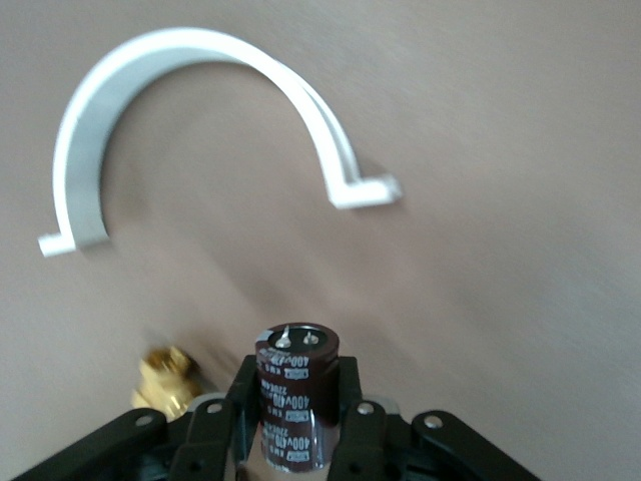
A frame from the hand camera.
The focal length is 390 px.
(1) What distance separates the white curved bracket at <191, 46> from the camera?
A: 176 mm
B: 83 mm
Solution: A
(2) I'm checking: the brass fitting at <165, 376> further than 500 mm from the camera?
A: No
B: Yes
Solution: A
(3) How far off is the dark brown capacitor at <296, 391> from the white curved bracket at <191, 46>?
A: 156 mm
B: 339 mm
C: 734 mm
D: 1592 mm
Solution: A
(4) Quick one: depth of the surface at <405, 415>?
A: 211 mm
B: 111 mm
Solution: A
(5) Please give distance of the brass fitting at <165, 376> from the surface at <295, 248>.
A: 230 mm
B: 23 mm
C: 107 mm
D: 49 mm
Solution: C
